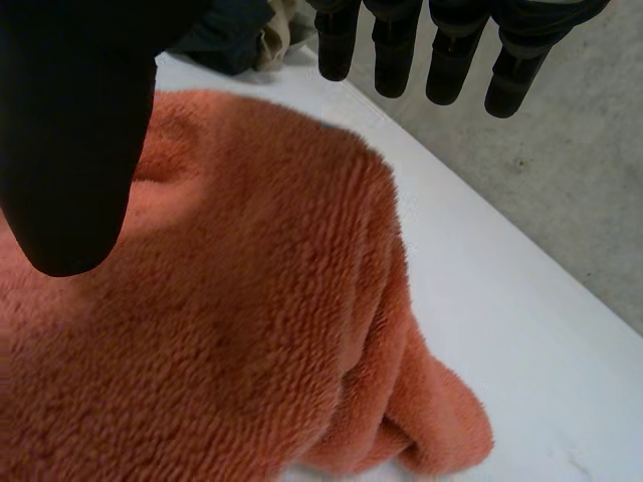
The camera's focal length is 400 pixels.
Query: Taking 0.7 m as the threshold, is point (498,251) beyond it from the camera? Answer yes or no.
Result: no
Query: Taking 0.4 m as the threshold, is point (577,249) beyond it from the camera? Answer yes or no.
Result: yes
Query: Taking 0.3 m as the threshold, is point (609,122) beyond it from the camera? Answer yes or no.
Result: yes
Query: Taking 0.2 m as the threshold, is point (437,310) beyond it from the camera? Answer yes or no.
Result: yes
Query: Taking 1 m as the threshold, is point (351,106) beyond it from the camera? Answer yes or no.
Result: no
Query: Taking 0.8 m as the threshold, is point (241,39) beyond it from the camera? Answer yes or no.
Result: no
